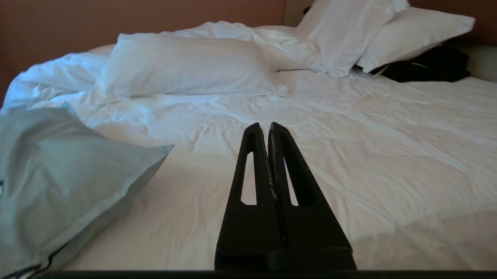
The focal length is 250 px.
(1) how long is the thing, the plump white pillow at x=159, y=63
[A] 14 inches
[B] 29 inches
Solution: B
